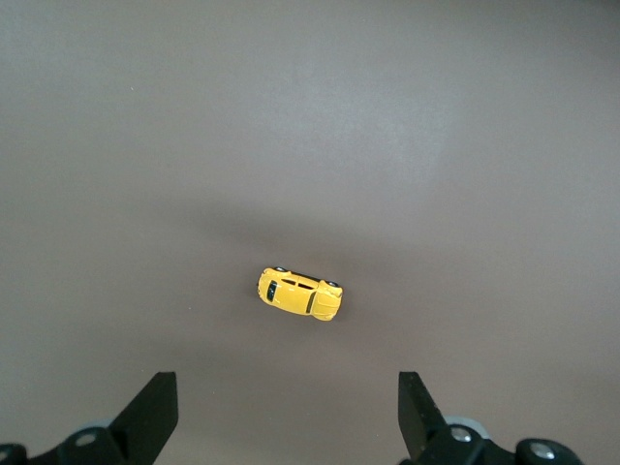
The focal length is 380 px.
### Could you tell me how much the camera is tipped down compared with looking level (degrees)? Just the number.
80

